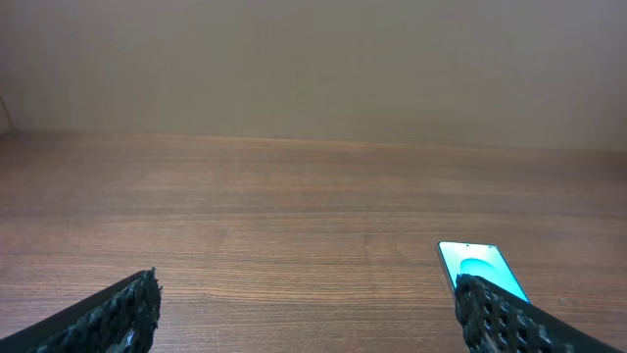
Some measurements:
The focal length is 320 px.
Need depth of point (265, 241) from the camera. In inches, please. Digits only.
14.6
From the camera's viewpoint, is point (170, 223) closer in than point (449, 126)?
Yes.
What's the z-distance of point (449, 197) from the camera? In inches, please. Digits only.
18.7
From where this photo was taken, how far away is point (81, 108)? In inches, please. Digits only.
22.4
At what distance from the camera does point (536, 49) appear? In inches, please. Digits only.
21.4
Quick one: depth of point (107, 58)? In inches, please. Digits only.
20.7
